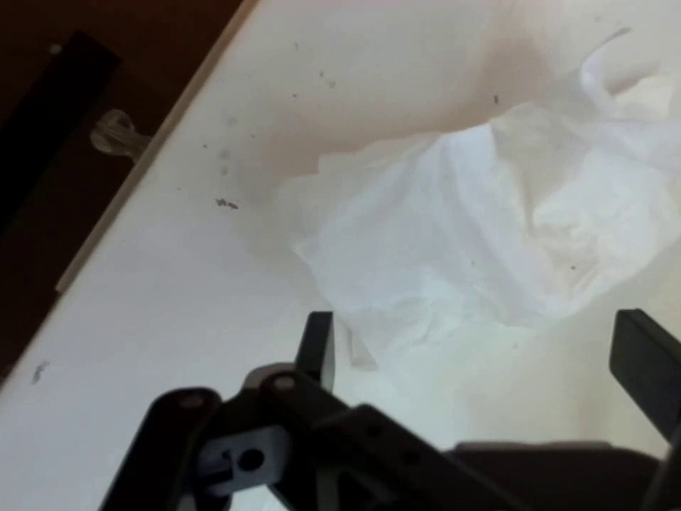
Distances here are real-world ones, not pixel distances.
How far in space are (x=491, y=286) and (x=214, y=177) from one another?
127 mm

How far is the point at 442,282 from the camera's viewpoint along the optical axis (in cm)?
22.8

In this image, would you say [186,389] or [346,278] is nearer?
[186,389]

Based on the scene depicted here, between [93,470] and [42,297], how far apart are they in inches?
35.83

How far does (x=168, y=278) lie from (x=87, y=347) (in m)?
0.04

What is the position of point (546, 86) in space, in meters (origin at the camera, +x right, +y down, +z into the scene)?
(0.092, -0.075, 0.226)

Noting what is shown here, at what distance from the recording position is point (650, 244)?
24.9cm

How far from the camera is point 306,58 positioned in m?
0.20

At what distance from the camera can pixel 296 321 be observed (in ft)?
0.70

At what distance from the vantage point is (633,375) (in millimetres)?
143

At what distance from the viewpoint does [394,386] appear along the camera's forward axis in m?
0.23

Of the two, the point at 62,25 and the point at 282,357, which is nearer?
the point at 282,357

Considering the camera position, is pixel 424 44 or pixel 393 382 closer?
pixel 424 44

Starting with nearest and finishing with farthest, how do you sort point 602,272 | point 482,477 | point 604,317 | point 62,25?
1. point 482,477
2. point 602,272
3. point 604,317
4. point 62,25

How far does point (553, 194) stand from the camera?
227mm

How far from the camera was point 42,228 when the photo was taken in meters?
0.97

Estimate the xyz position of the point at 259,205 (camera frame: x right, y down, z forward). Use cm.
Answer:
(-3.0, -1.9, 20.1)

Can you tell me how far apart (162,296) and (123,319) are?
0.02m

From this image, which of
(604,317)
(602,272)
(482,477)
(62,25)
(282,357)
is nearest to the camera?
(482,477)

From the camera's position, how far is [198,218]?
0.20m

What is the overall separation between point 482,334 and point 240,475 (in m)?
0.15

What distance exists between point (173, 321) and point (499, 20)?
0.591 ft

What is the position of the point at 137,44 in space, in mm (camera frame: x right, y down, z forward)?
(-364, -382, 975)
